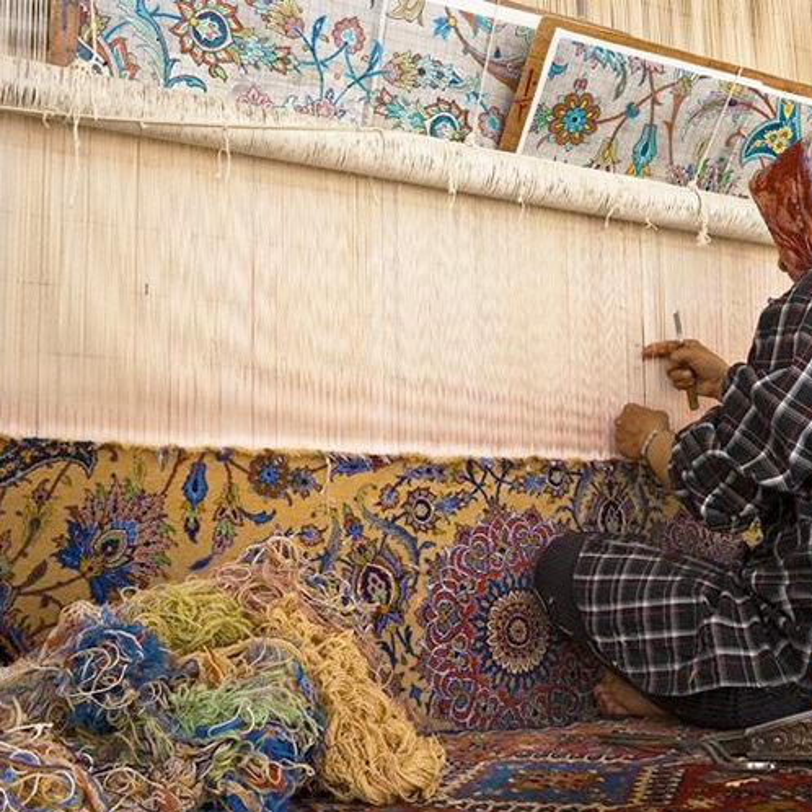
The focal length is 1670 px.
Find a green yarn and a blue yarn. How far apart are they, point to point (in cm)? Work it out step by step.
Green yarn: pixel (191, 617), depth: about 211.5 cm
Blue yarn: pixel (90, 669), depth: about 192.7 cm
Gap across the image: about 8.7 cm
Depth gap = 211.5 - 192.7 = 18.8 cm
Distance = sqrt(gap across the image^2 + depth gap^2) = sqrt(8.7^2 + 18.8^2) = 20.7 cm
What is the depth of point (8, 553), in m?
2.28
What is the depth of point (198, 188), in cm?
247.7
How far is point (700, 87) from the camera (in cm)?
289.2
